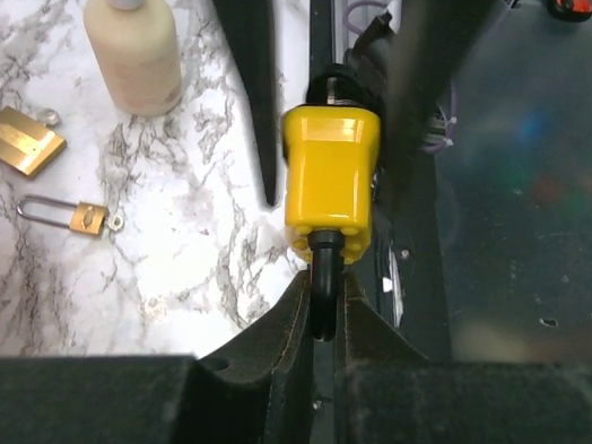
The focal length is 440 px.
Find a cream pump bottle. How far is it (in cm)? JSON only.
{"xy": [132, 46], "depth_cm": 38.8}
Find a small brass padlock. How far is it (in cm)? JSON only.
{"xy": [79, 217], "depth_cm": 42.7}
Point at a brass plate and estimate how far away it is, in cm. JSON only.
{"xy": [22, 142], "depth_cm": 42.8}
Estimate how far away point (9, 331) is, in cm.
38.7
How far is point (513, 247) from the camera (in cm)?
55.6
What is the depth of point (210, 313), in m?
0.436
